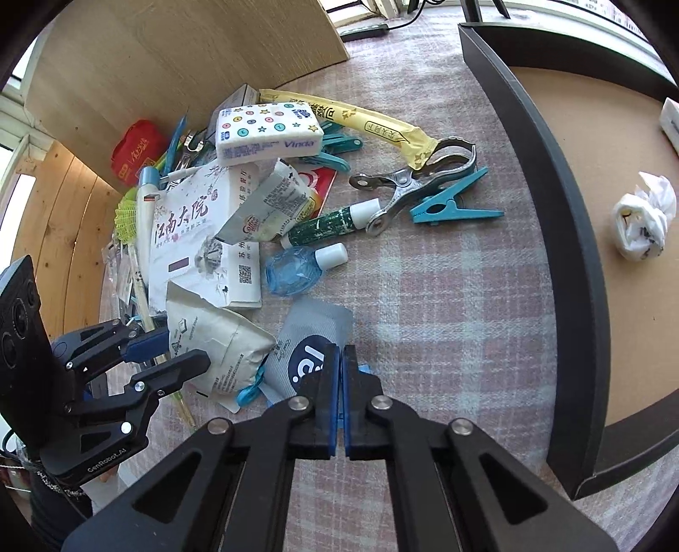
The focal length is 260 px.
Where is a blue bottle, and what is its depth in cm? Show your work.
Pixel: (293, 271)
Endpoints: (300, 246), (312, 286)
Span in pixels = √((312 - 300)² + (286 - 246)²) = 42 px
Physical span ≈ 2.6 cm
Depth = focal length × physical span / span in pixels = 260 × 2.6 / 42 = 16.1 cm
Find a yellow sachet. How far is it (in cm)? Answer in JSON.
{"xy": [416, 146], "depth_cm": 13.4}
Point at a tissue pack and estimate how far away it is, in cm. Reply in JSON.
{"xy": [279, 129], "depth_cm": 14.8}
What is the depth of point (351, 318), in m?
0.14
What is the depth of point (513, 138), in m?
0.12
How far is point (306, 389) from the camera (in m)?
0.09
